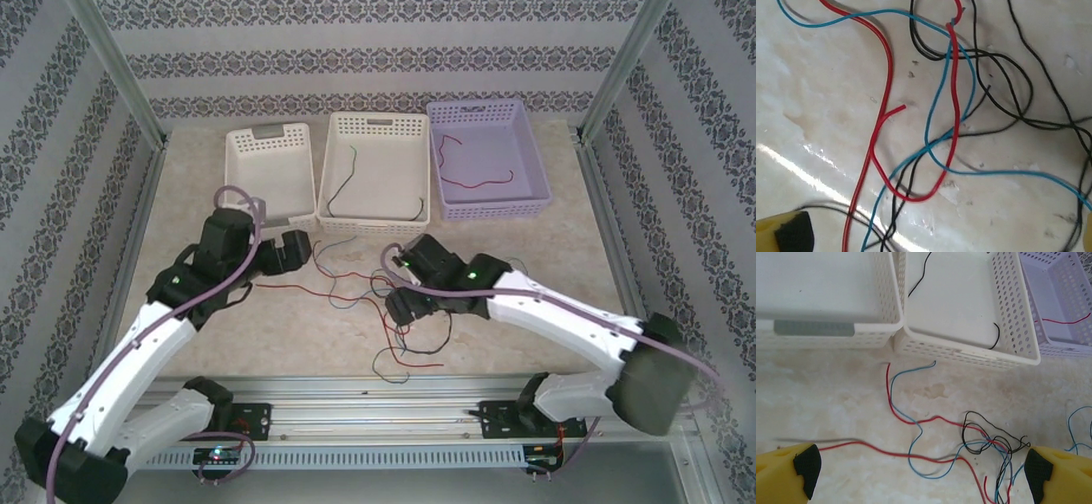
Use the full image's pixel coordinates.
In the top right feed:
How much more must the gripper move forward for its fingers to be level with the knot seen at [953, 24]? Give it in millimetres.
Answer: Looks like 132 millimetres.
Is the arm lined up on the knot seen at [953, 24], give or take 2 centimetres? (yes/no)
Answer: No.
